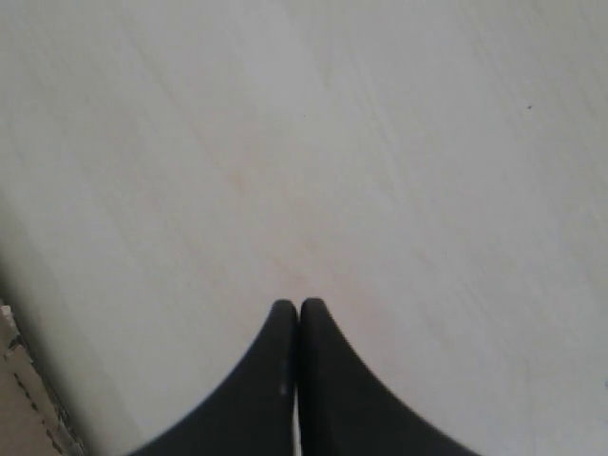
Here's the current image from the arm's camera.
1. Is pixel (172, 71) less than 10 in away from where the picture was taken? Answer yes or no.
Yes
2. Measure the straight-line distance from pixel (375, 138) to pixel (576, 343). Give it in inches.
Estimated: 4.8 in.
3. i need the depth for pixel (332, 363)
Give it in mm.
It's about 86 mm away.
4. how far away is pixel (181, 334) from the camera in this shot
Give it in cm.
Pixel (181, 334) sits about 22.0 cm away.
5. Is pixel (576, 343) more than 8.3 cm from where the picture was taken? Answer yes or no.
Yes
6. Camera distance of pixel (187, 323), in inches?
It's about 8.6 in away.
